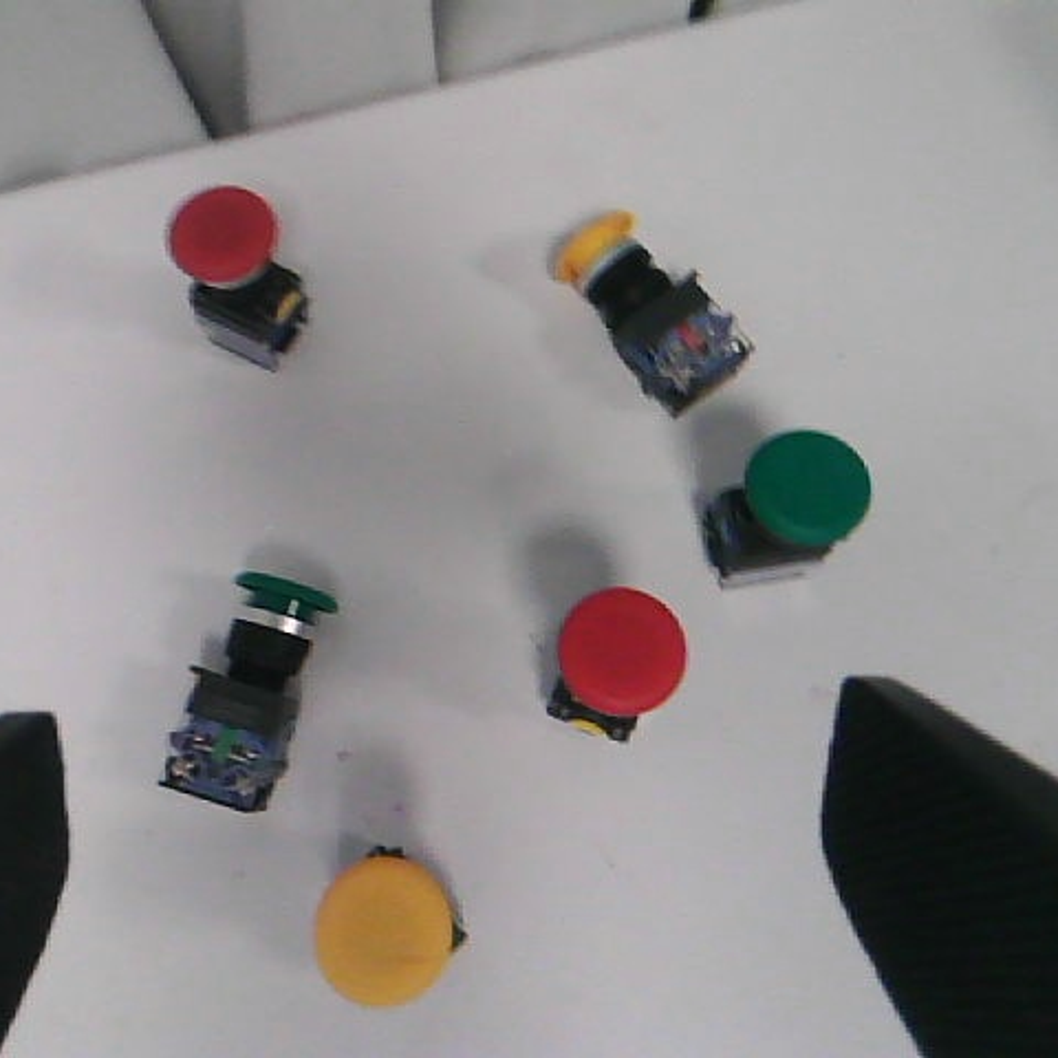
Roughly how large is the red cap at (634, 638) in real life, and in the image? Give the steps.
Real size: about 3.9 cm
Opposite edges: (576, 697), (666, 607)
Size in the image = sqrt((666 - 576)^2 + (697 - 607)^2) = 127 px
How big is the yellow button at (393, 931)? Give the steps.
Real size: about 3.8 cm
Opposite edges: (316, 931), (452, 931)
Size in the image = 452 - 316 = 136 px
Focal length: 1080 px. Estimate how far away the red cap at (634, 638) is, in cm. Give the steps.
Distance from the camera = focal length * real size / size in the image = 1080 * 3.9 / 127 = 33.2 cm
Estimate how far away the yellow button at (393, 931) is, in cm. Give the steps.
Distance from the camera = focal length * real size / size in the image = 1080 * 3.8 / 136 = 30.2 cm
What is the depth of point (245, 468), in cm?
42.7
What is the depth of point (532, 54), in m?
0.487
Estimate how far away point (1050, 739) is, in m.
0.384
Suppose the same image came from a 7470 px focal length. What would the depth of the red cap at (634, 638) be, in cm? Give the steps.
Distance from the camera = focal length * real size / size in the image = 7470 * 3.9 / 127 = 229.4 cm
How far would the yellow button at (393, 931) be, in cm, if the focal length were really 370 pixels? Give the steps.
Distance from the camera = focal length * real size / size in the image = 370 * 3.8 / 136 = 10.3 cm
